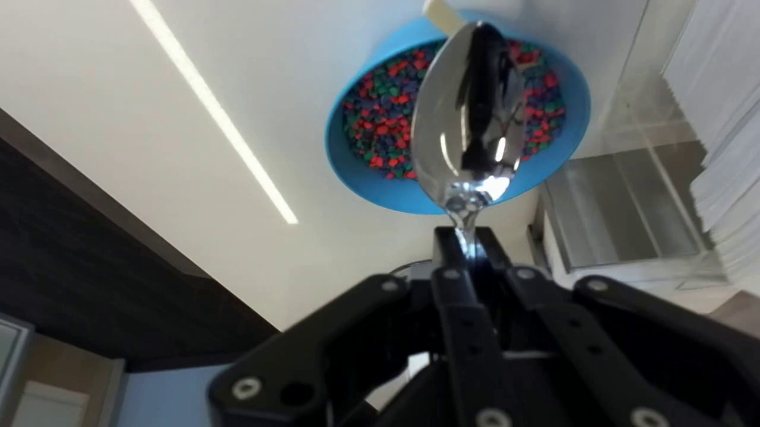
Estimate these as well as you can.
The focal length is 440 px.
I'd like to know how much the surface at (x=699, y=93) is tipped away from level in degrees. 86
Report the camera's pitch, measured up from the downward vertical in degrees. 57
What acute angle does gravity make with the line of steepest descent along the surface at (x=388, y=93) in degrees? 67
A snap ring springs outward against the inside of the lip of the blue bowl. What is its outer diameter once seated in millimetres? 164
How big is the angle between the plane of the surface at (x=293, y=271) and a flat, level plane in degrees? 0
